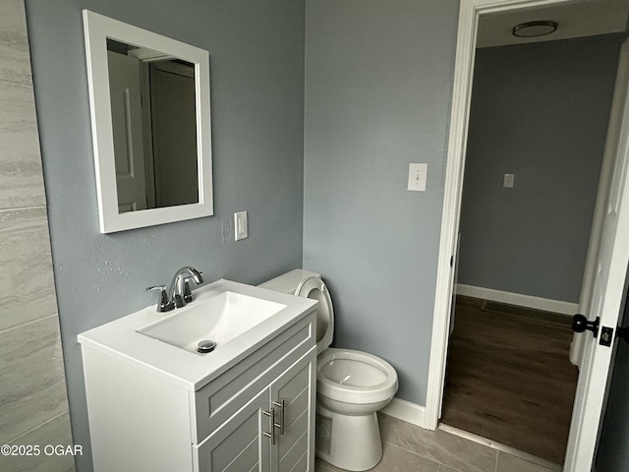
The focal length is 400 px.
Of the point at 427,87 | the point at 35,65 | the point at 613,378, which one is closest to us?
the point at 35,65

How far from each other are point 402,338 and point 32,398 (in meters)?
1.62

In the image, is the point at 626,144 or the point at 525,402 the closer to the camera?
the point at 626,144

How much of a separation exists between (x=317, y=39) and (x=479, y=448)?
223cm

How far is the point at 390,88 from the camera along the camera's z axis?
1.94 m

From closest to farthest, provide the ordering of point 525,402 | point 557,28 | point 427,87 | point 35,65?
point 35,65 → point 427,87 → point 525,402 → point 557,28

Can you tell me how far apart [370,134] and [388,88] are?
0.23m

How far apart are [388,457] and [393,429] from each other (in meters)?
0.21

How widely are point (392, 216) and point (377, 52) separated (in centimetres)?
80

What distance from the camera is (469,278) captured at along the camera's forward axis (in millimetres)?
4113

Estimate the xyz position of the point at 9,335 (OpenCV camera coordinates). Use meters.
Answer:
(-0.79, 0.26, 1.04)

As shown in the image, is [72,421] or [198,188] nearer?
[72,421]

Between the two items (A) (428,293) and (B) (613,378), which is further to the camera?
(A) (428,293)

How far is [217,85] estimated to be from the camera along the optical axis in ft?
5.26

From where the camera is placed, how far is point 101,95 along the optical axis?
3.87 ft

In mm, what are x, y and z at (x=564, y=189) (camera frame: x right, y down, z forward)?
(2200, -411, 3516)

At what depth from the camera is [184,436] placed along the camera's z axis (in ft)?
3.38

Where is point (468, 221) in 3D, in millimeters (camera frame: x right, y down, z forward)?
(1539, -143, 4000)

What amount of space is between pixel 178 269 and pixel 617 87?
9.33 feet

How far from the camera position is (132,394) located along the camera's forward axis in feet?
3.67

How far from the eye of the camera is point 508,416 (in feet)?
7.36

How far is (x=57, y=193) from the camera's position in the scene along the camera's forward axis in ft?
3.65

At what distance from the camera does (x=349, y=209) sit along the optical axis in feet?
7.06
